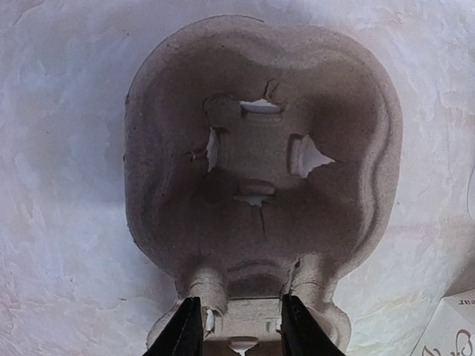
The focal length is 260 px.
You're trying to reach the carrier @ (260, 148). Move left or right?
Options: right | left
right

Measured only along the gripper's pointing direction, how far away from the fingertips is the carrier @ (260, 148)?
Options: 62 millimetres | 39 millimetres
62 millimetres

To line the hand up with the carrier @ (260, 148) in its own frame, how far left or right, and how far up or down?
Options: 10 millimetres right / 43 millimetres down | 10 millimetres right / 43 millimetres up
10 millimetres right / 43 millimetres up

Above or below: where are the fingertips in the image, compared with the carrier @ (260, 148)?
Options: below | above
below

